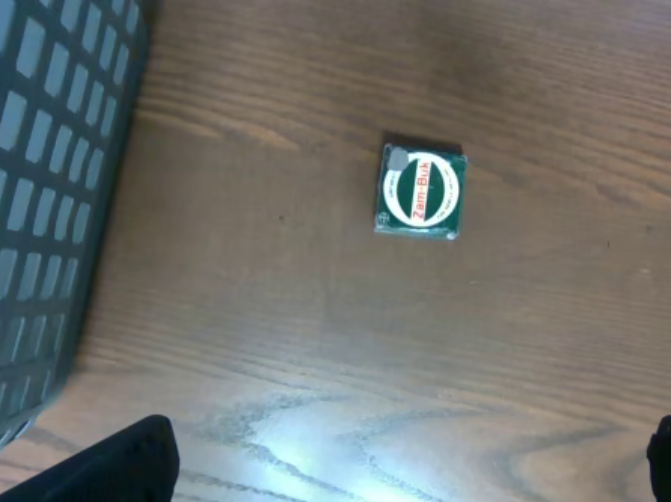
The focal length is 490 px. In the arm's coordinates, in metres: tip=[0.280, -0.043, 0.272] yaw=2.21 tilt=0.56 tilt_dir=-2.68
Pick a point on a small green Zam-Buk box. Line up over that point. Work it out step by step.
Small green Zam-Buk box: pixel (419, 192)
Where the gripper would land: (366, 351)
Gap right in the picture ≈ 0.036 m
Gap up in the picture ≈ 0.118 m
Picture right, in the arm's axes = (cos(yaw), sin(yaw)) = (cos(2.21), sin(2.21)) = (-0.597, 0.803)
Picture up, in the arm's axes = (-sin(yaw), cos(yaw)) = (-0.803, -0.597)
Move = gap right × picture right + gap up × picture up = 0.036 × (-0.597, 0.803) + 0.118 × (-0.803, -0.597) = (-0.116, -0.042) m
New position = tip + move = (0.280, -0.043) + (-0.116, -0.042) = (0.164, -0.085) m
Distance to move = √((-0.116)² + (-0.042)²) = 0.123 m
Lined up before the move (within 0.02 m)? 0.123 ≥ 0.02, so no
